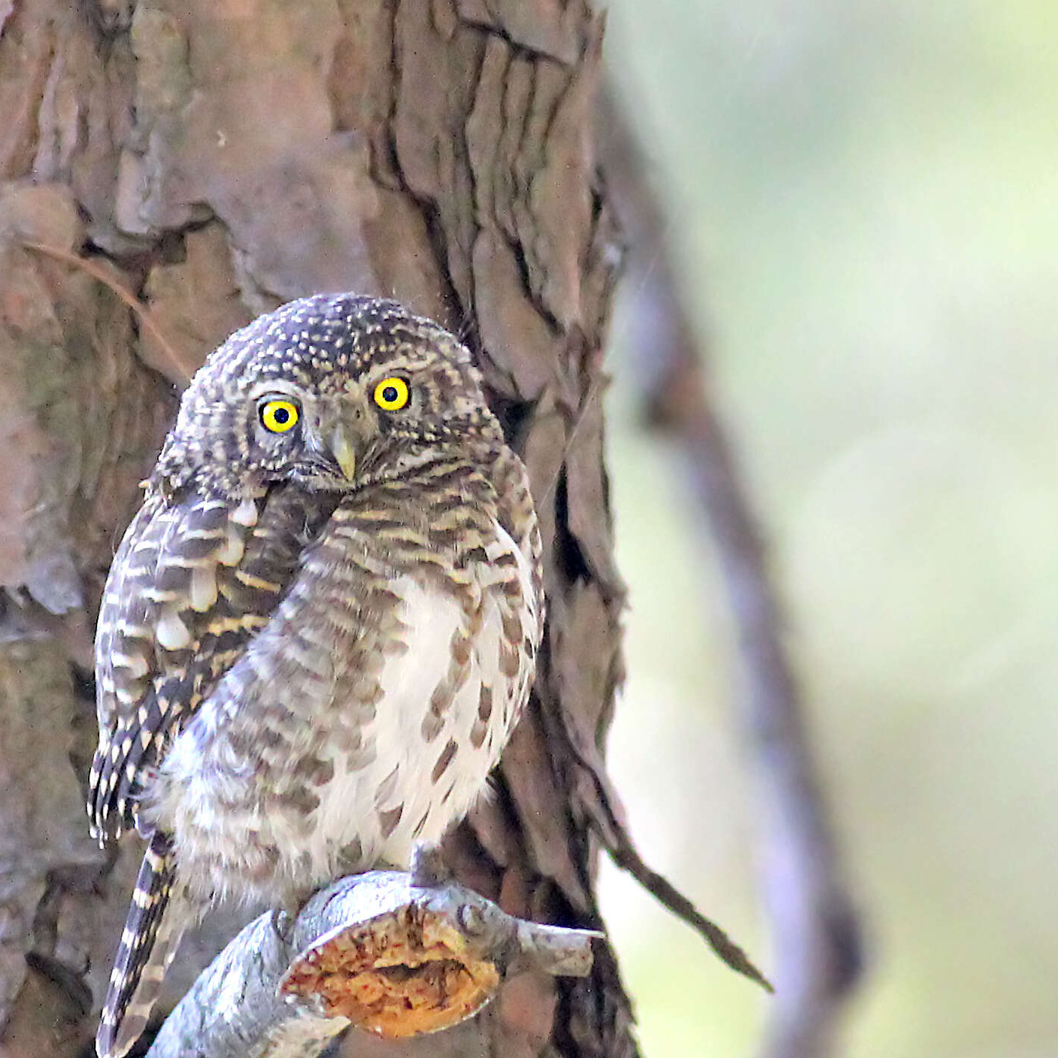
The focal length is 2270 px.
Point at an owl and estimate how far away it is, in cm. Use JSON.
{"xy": [306, 626], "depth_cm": 45.8}
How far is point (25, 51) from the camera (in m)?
0.542
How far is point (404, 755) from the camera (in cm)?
46.5
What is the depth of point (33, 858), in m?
0.499
